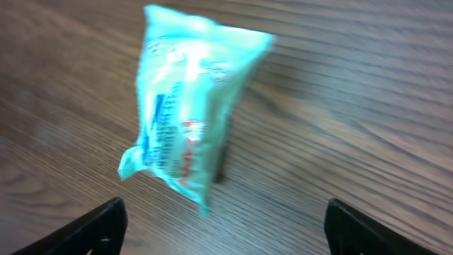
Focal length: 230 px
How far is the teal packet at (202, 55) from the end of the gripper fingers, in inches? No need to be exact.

about 4 in

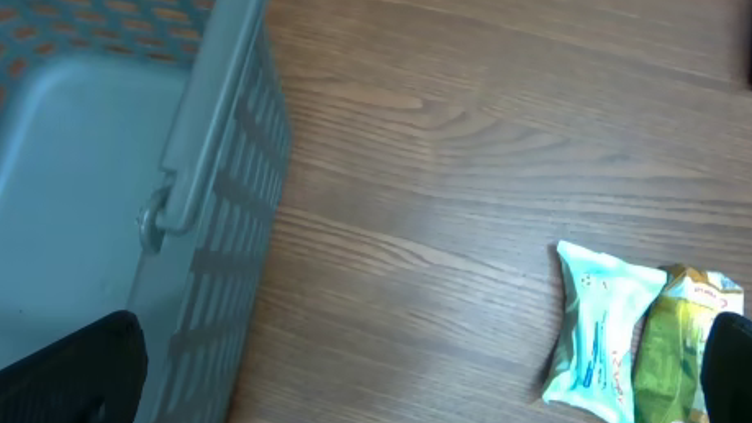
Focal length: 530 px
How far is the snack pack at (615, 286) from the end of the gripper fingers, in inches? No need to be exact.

about 14 in

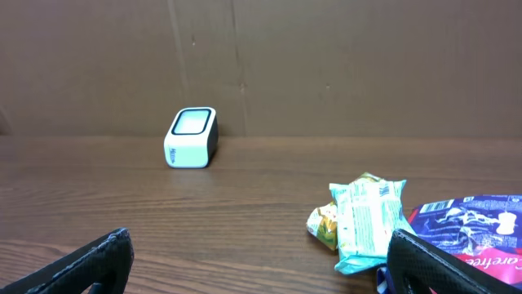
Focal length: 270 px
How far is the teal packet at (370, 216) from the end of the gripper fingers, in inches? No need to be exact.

about 8 in

